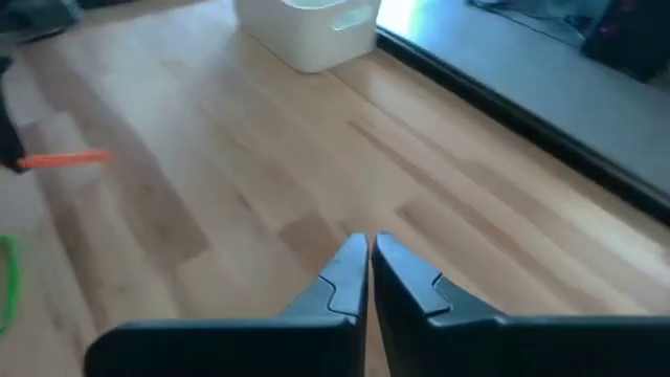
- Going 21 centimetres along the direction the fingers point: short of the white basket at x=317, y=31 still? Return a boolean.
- true
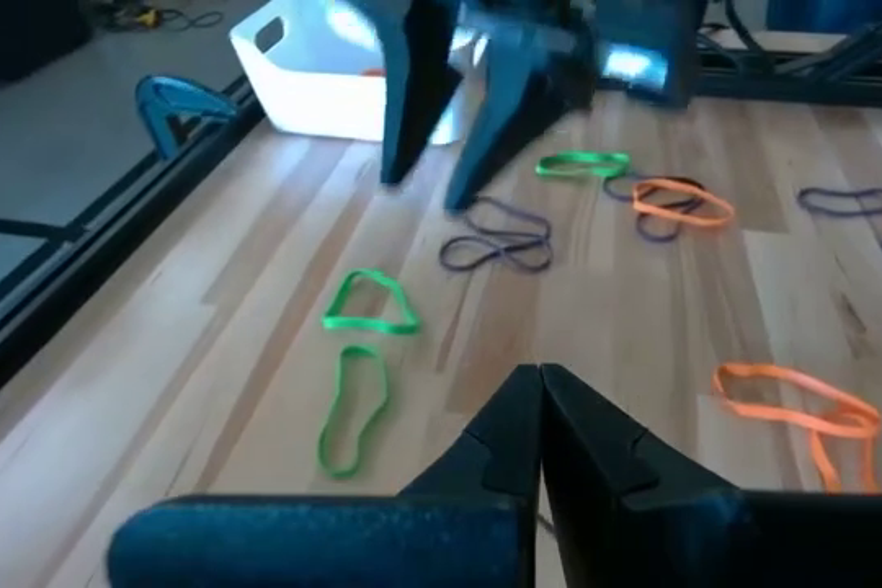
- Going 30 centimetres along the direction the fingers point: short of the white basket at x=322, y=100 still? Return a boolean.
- true
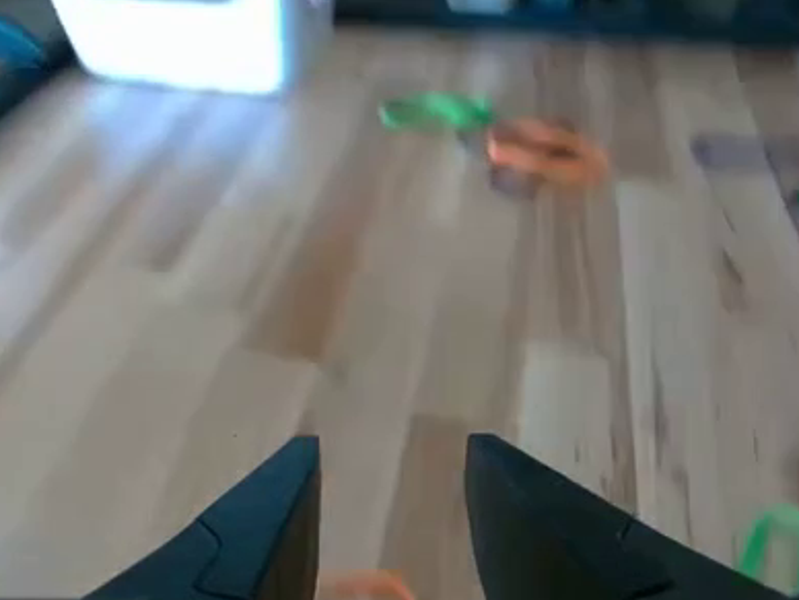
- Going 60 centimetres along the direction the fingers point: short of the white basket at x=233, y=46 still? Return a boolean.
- false
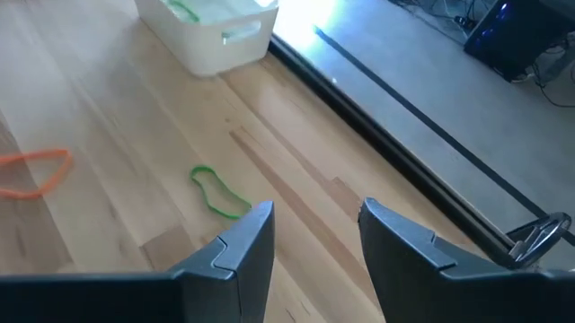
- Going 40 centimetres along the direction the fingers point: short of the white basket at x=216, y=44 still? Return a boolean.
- false
